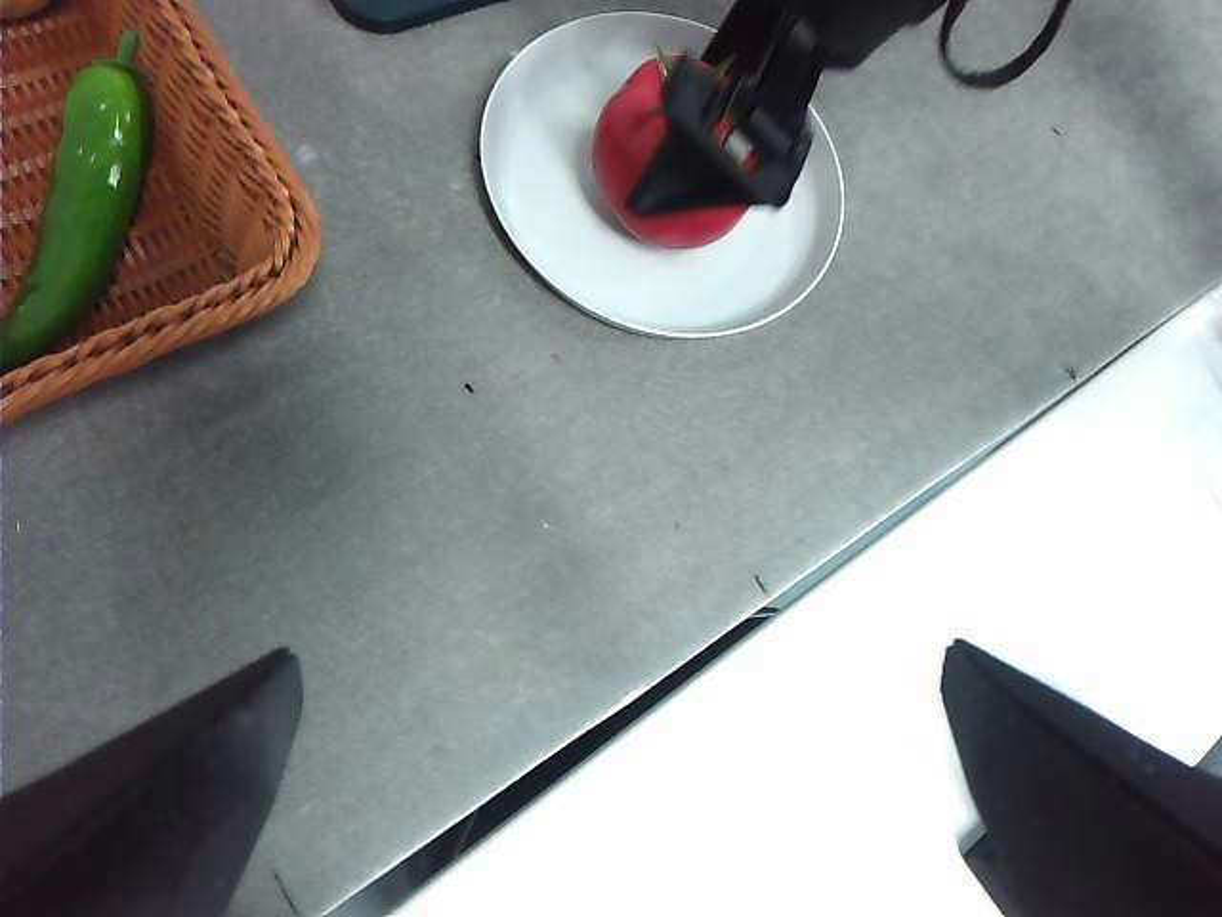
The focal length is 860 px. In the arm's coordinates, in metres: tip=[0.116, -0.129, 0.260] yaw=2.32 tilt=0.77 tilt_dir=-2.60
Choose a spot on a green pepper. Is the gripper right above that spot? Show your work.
Green pepper: at (86, 182)
Where the gripper would land: (505, 767)
Offset right in the image: about -0.177 m
Offset up in the image: about 0.211 m
Image right, in the arm's axes = (cos(yaw), sin(yaw)) = (cos(2.32), sin(2.32)) = (-0.681, 0.732)
Image up, in the arm's axes = (-sin(yaw), cos(yaw)) = (-0.732, -0.681)
Move = offset right * image right + offset up * image up = -0.177 * (-0.681, 0.732) + 0.211 * (-0.732, -0.681) = (-0.034, -0.273) m
Goal = tip + move = (0.116, -0.129) + (-0.034, -0.273) = (0.082, -0.402) m
Distance to move = sqrt((-0.034)^2 + (-0.273)^2) = 0.275 m
Lined up (within 0.02 m)? 0.275 >= 0.02, so no
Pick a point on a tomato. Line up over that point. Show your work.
Tomato: at (627, 149)
Where the gripper would land: (505, 767)
Offset right in the image: about 0.036 m
Offset up in the image: about 0.260 m
Image right, in the arm's axes = (cos(yaw), sin(yaw)) = (cos(2.32), sin(2.32)) = (-0.681, 0.732)
Image up, in the arm's axes = (-sin(yaw), cos(yaw)) = (-0.732, -0.681)
Move = offset right * image right + offset up * image up = 0.036 * (-0.681, 0.732) + 0.260 * (-0.732, -0.681) = (-0.215, -0.151) m
Goal = tip + move = (0.116, -0.129) + (-0.215, -0.151) = (-0.099, -0.280) m
Distance to move = sqrt((-0.215)^2 + (-0.151)^2) = 0.263 m
Lined up to begin with (within 0.02 m)? 0.263 >= 0.02, so no
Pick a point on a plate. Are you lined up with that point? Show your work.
Plate: at (575, 251)
Where the gripper would land: (505, 767)
Offset right in the image: about 0.020 m
Offset up in the image: about 0.236 m
Image right, in the arm's axes = (cos(yaw), sin(yaw)) = (cos(2.32), sin(2.32)) = (-0.681, 0.732)
Image up, in the arm's axes = (-sin(yaw), cos(yaw)) = (-0.732, -0.681)
Move = offset right * image right + offset up * image up = 0.020 * (-0.681, 0.732) + 0.236 * (-0.732, -0.681) = (-0.186, -0.146) m
Goal = tip + move = (0.116, -0.129) + (-0.186, -0.146) = (-0.070, -0.275) m
Distance to move = sqrt((-0.186)^2 + (-0.146)^2) = 0.236 m
Lined up (within 0.02 m)? 0.236 >= 0.02, so no
